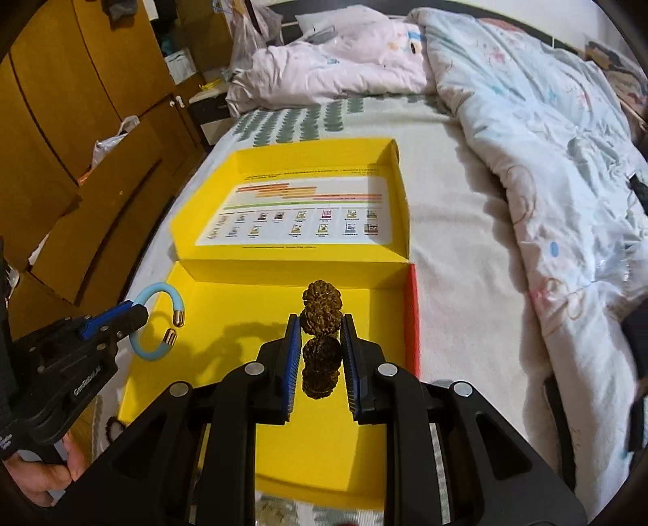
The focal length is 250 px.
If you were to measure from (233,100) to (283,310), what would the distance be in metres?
0.84

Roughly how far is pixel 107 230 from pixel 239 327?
0.89 meters

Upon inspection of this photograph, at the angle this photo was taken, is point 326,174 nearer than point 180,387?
No

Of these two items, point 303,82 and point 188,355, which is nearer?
point 188,355

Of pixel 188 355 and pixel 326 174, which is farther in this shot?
pixel 326 174

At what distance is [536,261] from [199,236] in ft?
1.63

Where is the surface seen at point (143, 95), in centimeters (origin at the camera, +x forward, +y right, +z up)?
(85.7, -93.3, 86.9)

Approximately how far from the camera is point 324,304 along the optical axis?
0.401ft

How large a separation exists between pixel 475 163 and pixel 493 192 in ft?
0.32

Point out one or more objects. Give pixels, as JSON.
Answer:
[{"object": "brown bead bracelet", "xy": [321, 324]}]

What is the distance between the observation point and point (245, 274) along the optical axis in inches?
13.02

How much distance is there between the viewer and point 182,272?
1.126ft

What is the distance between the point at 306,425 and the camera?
220mm

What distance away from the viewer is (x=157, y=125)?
40.61 inches

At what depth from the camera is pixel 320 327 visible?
11.6 centimetres

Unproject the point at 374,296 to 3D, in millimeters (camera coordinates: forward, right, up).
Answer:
(304, 67, -45)

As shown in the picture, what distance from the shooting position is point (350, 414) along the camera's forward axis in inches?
8.70

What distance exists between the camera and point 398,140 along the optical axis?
492mm
